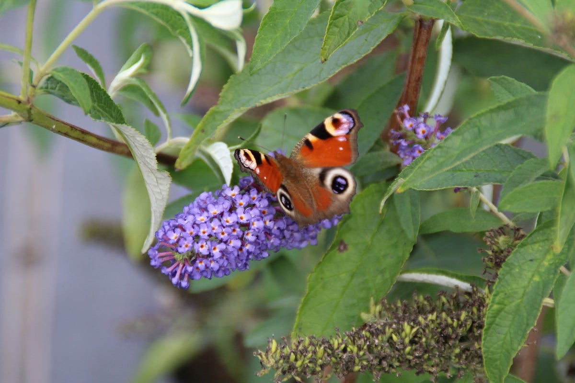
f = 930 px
Question: I need the width of the buddleia flower cluster at (227, 233). A rough figure will do.
Answer: 3 centimeters

Question: How far back from the lens is the pale green leaf underside at (149, 177)? A rough figure will do.
Answer: 39 centimeters

Question: How wide do my fingers need to spread to hold the peacock butterfly at (310, 170)? A rough figure will do.
Answer: 5 centimeters

Question: Using depth, how far is the pale green leaf underside at (149, 177) from the brown stem at (413, 71)? A rough figure will do.
Answer: 12 centimeters

